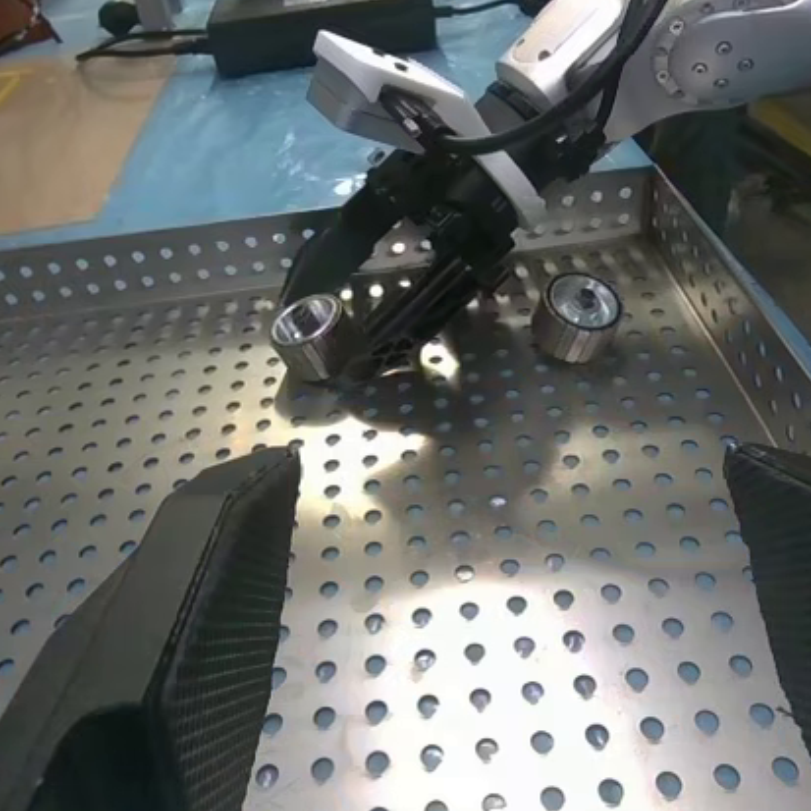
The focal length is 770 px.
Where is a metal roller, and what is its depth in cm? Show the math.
Location: (578, 311)
Edges: (540, 303), (613, 333)
Size in pixels = √((613 - 540)² + (333 - 303)²) = 79 px
True size ≈ 3.2 cm
Distance from the camera = focal length · true size / size in pixels = 770 · 3.2 / 79 = 31.2 cm
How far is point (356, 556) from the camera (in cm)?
25.7
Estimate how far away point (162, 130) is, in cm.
60.3
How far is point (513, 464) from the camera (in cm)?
28.1
